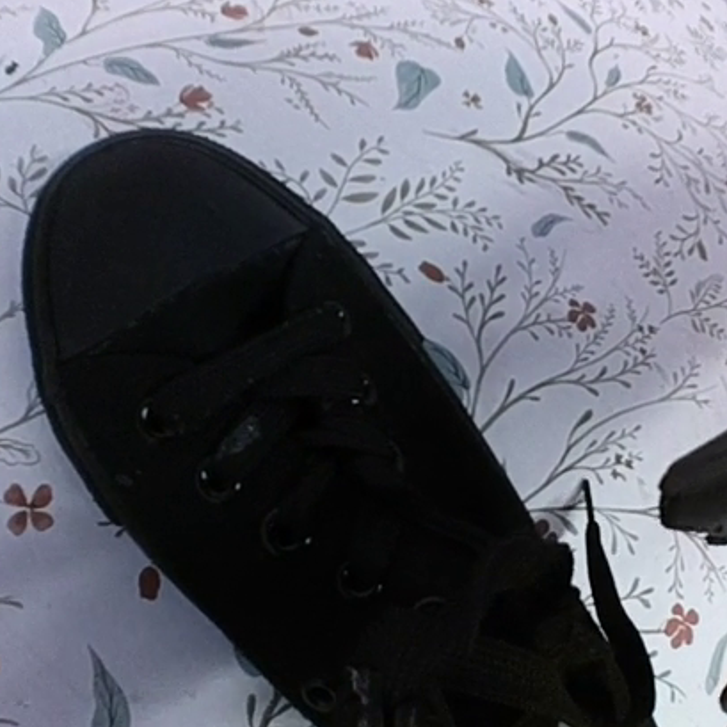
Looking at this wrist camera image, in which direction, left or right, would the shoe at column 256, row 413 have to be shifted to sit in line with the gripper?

Right.

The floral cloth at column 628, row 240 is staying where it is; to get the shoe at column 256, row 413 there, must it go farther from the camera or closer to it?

Farther.

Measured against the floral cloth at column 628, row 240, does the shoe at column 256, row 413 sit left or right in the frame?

Left.

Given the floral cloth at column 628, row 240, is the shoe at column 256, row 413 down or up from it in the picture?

Down.

